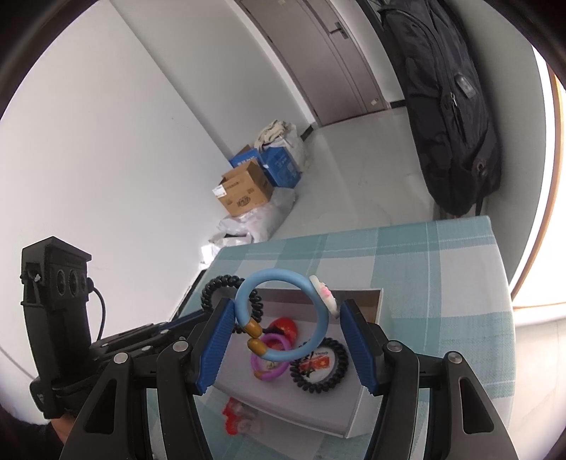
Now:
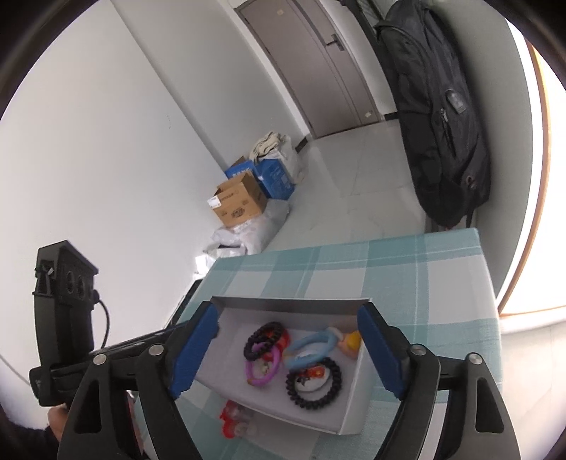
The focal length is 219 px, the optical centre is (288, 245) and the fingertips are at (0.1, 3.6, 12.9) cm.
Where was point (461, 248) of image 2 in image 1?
[474, 237]
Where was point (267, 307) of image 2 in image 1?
[273, 298]
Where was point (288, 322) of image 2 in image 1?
[295, 314]
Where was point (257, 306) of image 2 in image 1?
[263, 297]
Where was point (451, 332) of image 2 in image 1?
[464, 325]
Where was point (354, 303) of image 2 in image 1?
[364, 294]
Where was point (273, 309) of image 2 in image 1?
[280, 299]
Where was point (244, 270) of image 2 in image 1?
[250, 259]
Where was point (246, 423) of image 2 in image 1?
[250, 419]
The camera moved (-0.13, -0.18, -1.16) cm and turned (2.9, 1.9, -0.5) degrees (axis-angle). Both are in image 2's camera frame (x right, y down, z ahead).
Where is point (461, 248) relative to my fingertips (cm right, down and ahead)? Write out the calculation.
In image 1: (474, 237)
Lens distortion: too large to triangulate
Depth: about 18.5 cm
Right of the camera: about 19.0 cm
Down from the camera: about 0.3 cm
Offset = (right, down, depth) - fingertips = (19.0, 0.3, 18.5) - (0.1, 3.6, 12.9) = (18.9, -3.3, 5.6) cm
Between the fingers? no
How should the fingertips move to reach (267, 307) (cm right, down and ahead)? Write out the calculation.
In image 1: (273, 298)
Lens distortion: small
Without the rotation = (273, 298) rotated by (-2.9, -1.9, 0.5) degrees = (265, 310)
Parallax in y = 310 - 307 = 3 px, too small to triangulate
Depth: about 20.7 cm
Right of the camera: about -2.1 cm
Down from the camera: about 6.0 cm
Offset = (right, down, depth) - fingertips = (-2.1, 6.0, 20.7) - (0.1, 3.6, 12.9) = (-2.2, 2.4, 7.8) cm
Between the fingers? no
